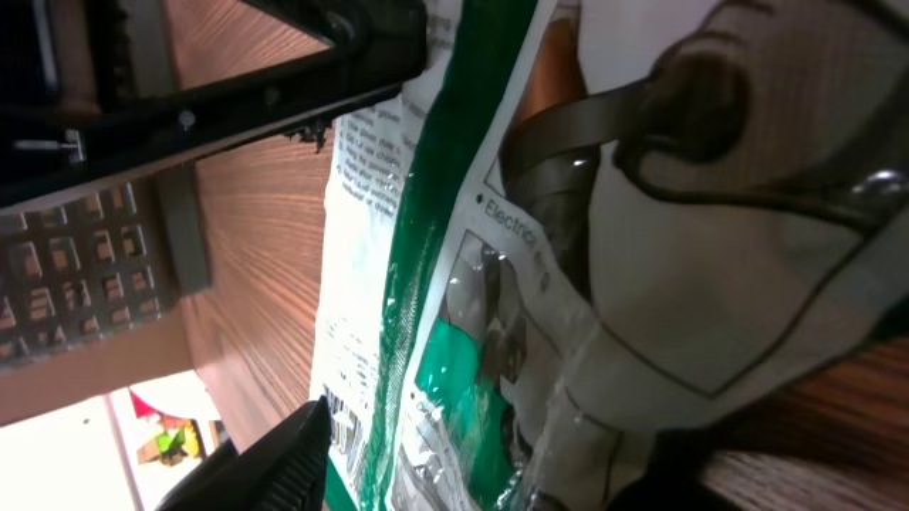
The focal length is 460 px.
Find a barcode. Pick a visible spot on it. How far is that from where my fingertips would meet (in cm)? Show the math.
Where the fingertips would meet: at (449, 423), depth: about 9.5 cm
Barcode: at (345, 420), depth: about 17.6 cm
Ahead = object depth - fingertip depth = 17.6 - 9.5 = 8.1 cm
Right of the fingertips: about -4.0 cm
Down from the fingertips: about 2.9 cm
Total distance = sqrt(ahead^2 + right^2 + down^2) = sqrt(8.1^2 + (-4.0)^2 + 2.9^2) = 9.5 cm
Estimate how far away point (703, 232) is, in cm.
6.7
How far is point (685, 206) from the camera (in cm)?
6.7
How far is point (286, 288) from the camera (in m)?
0.243
